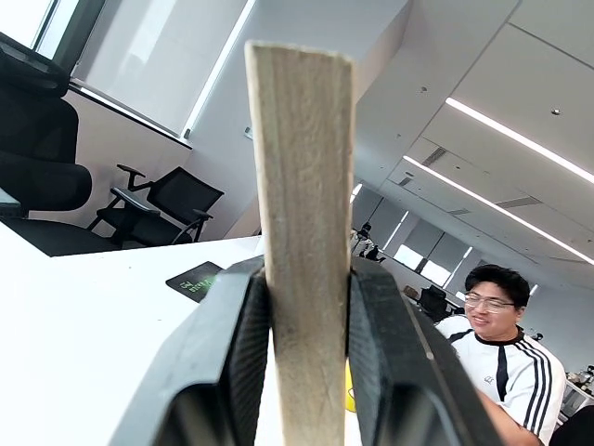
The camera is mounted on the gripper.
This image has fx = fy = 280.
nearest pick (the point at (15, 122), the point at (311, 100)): The point at (311, 100)
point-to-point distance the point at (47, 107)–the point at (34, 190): 0.40 meters
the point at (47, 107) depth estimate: 1.23 meters
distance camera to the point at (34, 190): 1.13 meters
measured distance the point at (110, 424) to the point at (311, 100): 0.40 meters
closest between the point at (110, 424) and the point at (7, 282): The point at (110, 424)
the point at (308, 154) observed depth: 0.07 meters
